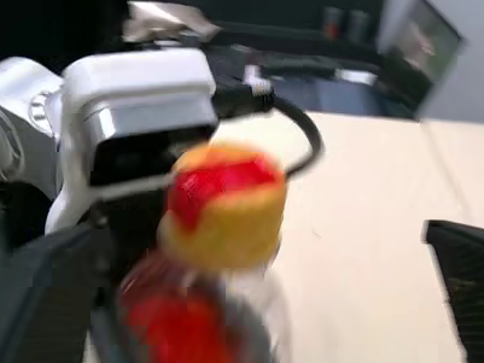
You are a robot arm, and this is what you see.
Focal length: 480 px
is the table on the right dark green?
No, it's pale cream.
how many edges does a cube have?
A cube has 12 edges.
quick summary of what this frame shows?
A blurry close-up of a yellow-orange object with red on it, next to a white and black device with a black cable, over a pale tabletop with dark clutter behind.
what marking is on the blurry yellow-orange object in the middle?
A red patch on its top and side
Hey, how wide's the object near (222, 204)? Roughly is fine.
~29mm
